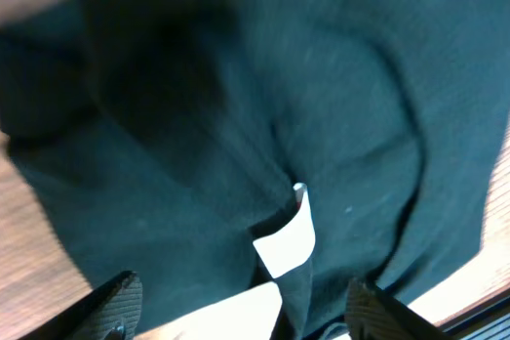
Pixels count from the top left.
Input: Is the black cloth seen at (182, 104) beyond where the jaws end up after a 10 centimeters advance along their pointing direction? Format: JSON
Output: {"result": false}
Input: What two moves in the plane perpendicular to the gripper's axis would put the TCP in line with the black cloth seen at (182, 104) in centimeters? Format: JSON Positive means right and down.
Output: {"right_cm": -2.9, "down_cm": -3.7}
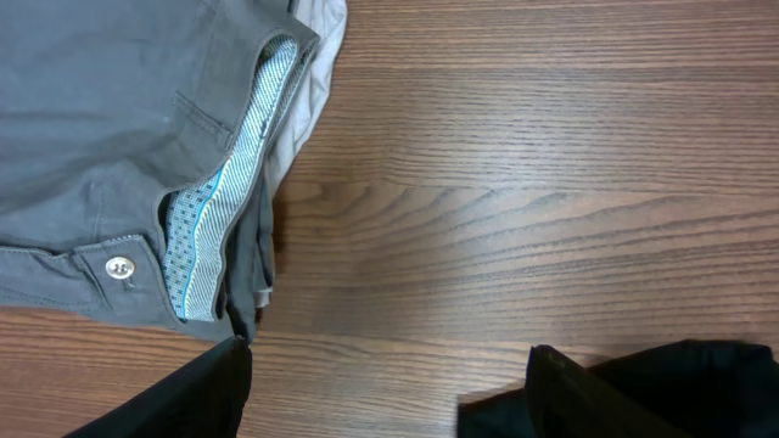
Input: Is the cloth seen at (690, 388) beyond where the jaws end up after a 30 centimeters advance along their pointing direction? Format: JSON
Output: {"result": false}
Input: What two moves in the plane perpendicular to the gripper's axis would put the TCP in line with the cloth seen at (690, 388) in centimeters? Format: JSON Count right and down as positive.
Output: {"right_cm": 22.5, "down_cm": 17.1}
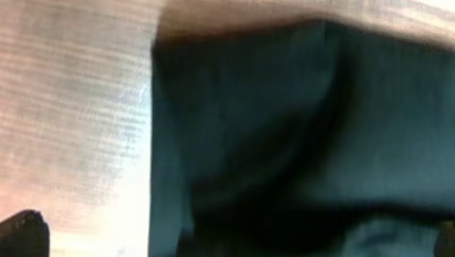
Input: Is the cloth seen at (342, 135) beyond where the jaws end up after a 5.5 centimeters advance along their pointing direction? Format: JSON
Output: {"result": true}
